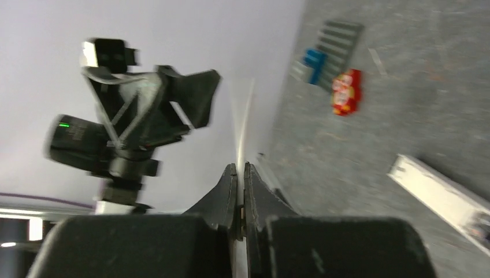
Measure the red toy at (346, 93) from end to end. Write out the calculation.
True span ≈ 7.1 cm
Edges: (346, 72), (346, 114)
Span in the image = 114 - 72 = 42 px
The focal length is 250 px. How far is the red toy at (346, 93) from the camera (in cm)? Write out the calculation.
Distance from the camera = focal length × true span / span in the image = 250 × 7.1 / 42 = 42.3 cm
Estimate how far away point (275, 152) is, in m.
0.719
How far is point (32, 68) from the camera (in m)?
0.656
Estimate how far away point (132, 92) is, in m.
0.222
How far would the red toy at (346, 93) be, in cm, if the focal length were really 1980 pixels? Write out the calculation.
Distance from the camera = focal length × true span / span in the image = 1980 × 7.1 / 42 = 334.7 cm
